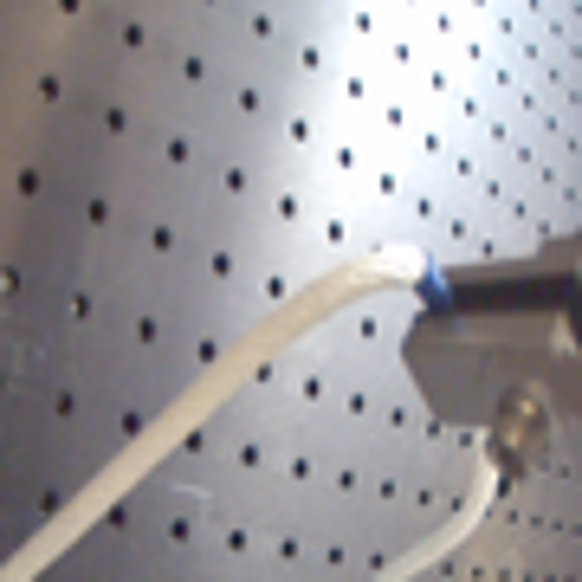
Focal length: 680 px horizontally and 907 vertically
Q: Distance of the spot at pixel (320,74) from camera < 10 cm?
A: no
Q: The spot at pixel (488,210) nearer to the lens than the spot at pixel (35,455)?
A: no
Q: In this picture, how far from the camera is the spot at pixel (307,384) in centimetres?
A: 27.8
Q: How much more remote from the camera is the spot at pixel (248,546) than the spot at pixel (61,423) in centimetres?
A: 4.1
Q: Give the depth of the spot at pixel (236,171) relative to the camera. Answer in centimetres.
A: 25.2
